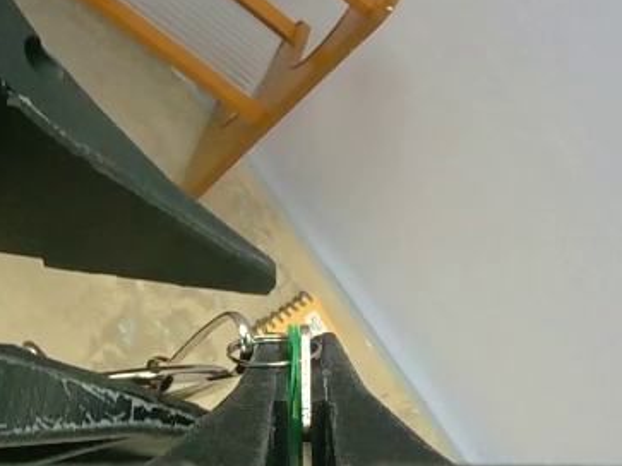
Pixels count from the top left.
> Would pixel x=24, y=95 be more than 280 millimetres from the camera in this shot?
No.
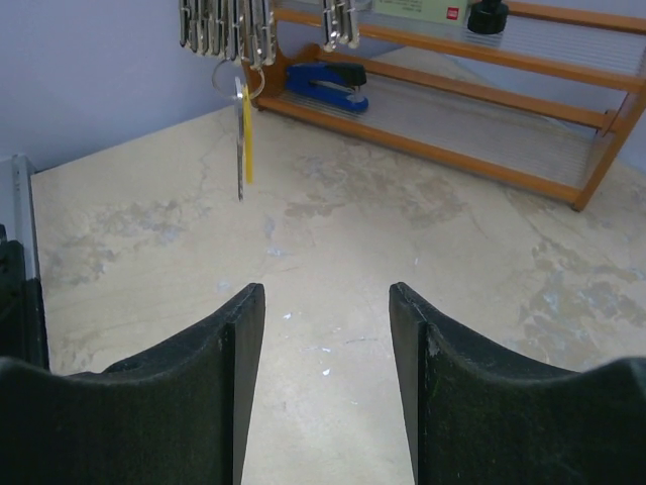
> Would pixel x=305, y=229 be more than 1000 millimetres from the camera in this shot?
No.
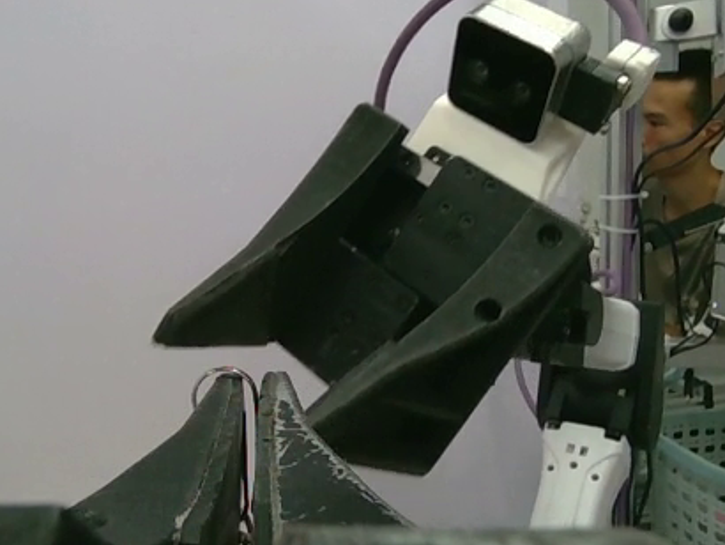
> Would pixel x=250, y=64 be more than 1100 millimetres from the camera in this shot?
No.
